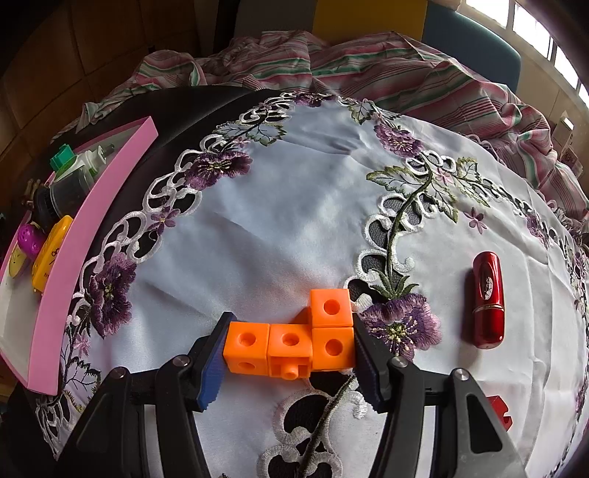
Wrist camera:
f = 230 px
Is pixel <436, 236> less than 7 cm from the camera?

No

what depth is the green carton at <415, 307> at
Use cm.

I don't see the green carton anywhere in the frame.

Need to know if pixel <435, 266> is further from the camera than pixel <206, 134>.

No

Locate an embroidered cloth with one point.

<294, 205>

